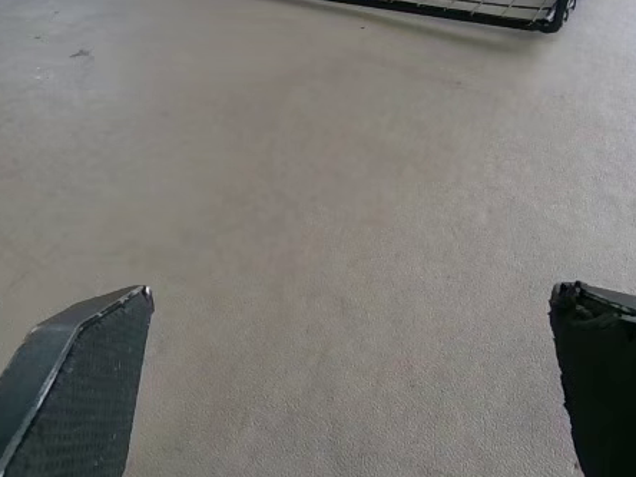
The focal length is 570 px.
<question>What depth does the camera see the spot at (x=72, y=361) at in mm? Return JSON.</question>
<answer>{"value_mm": 68}</answer>
<question>Depth estimate for the spot at (x=420, y=217), please. (Unit: mm) Return JSON.</question>
<answer>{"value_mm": 162}</answer>
<question>Tell me if the spot at (x=171, y=169) is beyond 320 mm from the camera. Return JSON.</question>
<answer>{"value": false}</answer>
<question>Find the depth of the spot at (x=397, y=35). (Unit: mm) Return JSON.</question>
<answer>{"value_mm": 241}</answer>
<question>Need the farther of the spot at (x=227, y=3) and the spot at (x=3, y=284) from the camera. Return JSON.</question>
<answer>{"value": "spot at (x=227, y=3)"}</answer>
